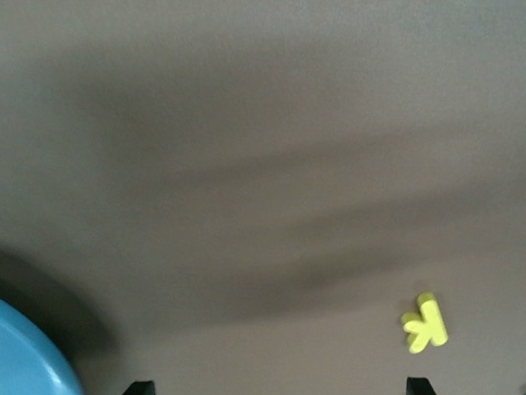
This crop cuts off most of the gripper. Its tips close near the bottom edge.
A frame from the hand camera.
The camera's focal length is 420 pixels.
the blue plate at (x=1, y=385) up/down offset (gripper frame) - 3.7 cm down
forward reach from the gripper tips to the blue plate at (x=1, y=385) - 7.6 cm
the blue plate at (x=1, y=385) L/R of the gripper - left
